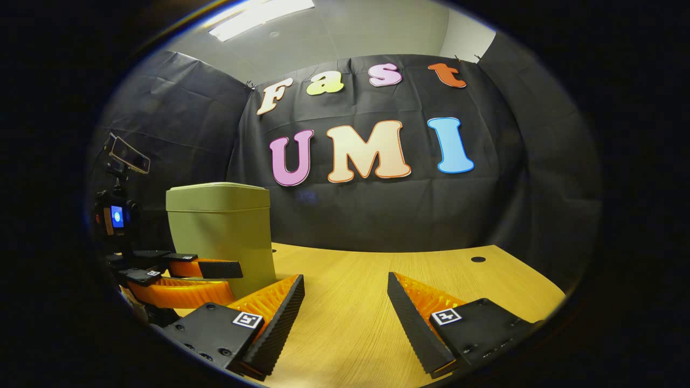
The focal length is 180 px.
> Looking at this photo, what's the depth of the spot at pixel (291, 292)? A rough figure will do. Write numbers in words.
eleven centimetres
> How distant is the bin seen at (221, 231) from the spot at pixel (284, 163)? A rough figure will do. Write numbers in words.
seventy-seven centimetres
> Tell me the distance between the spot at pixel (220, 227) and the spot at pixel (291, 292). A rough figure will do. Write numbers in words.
twenty-one centimetres
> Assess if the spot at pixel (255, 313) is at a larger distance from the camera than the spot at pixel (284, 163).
no
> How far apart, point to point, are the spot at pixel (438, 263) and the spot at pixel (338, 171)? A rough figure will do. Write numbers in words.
sixty-two centimetres
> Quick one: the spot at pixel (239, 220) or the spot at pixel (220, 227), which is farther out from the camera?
the spot at pixel (239, 220)
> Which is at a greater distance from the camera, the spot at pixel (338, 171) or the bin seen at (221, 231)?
the spot at pixel (338, 171)
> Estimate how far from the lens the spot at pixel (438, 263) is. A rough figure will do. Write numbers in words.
forty-nine centimetres
